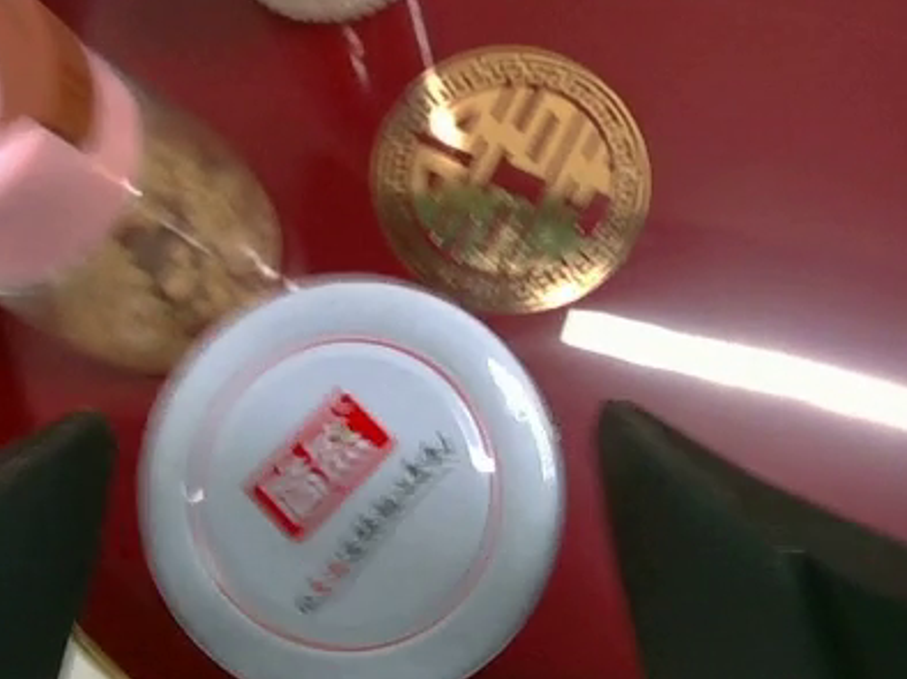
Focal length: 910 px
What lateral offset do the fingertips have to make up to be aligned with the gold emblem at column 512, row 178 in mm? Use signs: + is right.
39
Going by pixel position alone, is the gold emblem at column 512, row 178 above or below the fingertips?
above
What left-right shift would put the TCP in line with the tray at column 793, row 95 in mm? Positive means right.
110
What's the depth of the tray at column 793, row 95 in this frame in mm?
228
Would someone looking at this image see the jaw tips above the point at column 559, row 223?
no
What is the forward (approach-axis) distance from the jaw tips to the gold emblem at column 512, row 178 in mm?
96
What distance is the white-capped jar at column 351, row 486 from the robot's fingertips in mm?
21
